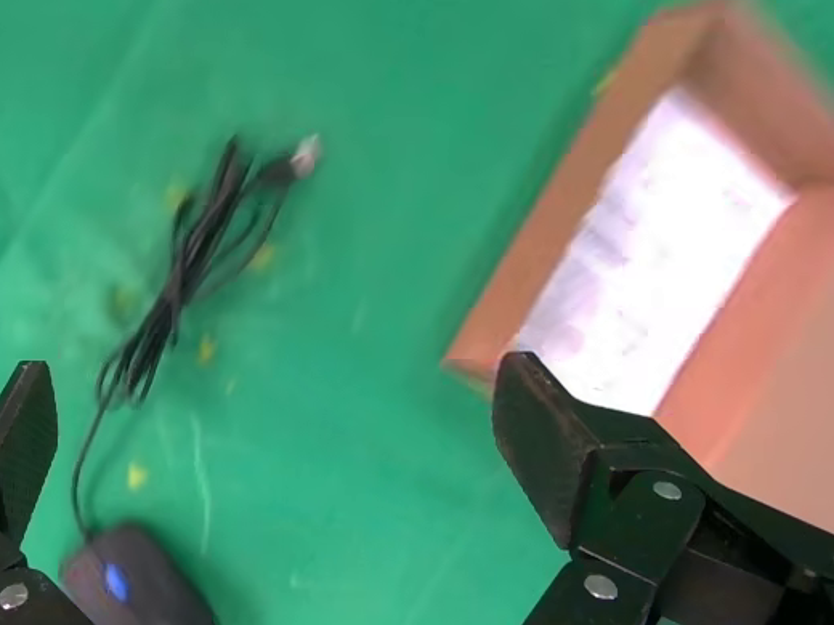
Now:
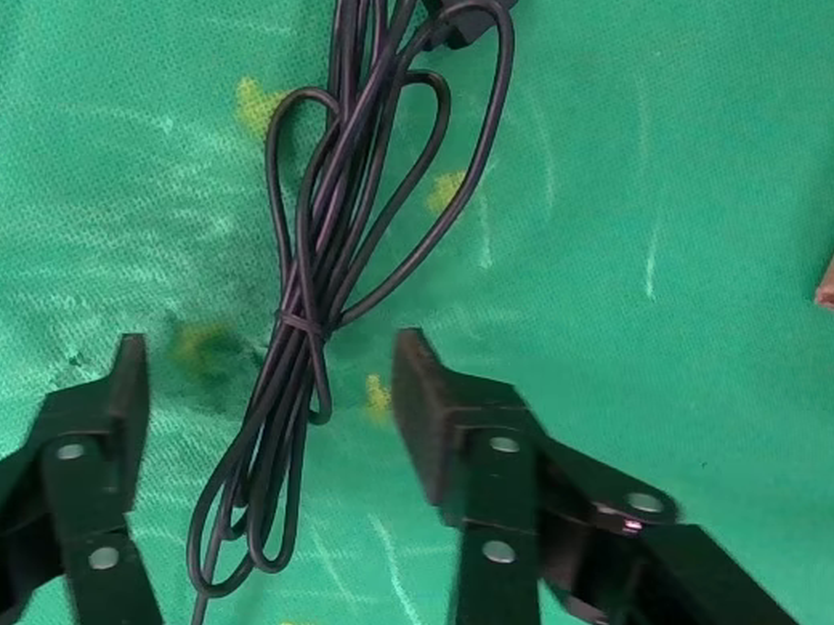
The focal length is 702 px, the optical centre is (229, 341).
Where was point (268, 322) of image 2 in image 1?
[156, 295]
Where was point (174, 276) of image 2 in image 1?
[119, 260]
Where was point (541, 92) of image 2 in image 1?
[314, 220]
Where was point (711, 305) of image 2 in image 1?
[387, 349]
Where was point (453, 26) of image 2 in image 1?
[274, 180]
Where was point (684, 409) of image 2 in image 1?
[367, 402]
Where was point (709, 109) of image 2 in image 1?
[396, 249]
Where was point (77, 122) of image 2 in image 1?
[93, 178]
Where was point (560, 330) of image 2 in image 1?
[306, 341]
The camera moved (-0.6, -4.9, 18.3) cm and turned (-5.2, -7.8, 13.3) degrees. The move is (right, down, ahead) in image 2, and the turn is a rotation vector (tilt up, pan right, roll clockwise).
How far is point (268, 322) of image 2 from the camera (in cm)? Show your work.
In image 1: (156, 295)
Lens distortion: small
With the camera's turn undone = (156, 295) rotated by (5.2, 7.8, -13.3) degrees = (235, 238)
Parallax in y = 238 − 322 = -84 px
Pixels from centre = 238 − 341 = -103 px
Depth = (focal length × move down − pixels from centre × move ahead) ÷ parallax = (702 × (-4.9) − (-103) × 18.3) ÷ (-84) = (-3439.8 − (-1884.9)) ÷ (-84) = -1554.9 ÷ (-84) = 18.5 cm
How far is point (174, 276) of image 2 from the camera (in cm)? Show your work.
In image 1: (119, 260)
Lens distortion: small
With the camera's turn undone = (119, 260) rotated by (5.2, 7.8, -13.3) degrees = (191, 213)
Parallax in y = 213 − 276 = -63 px
Pixels from centre = 213 − 341 = -128 px
Depth = (focal length × move down − pixels from centre × move ahead) ÷ parallax = (702 × (-4.9) − (-128) × 18.3) ÷ (-63) = (-3439.8 − (-2342.4)) ÷ (-63) = -1097.4 ÷ (-63) = 17.4 cm
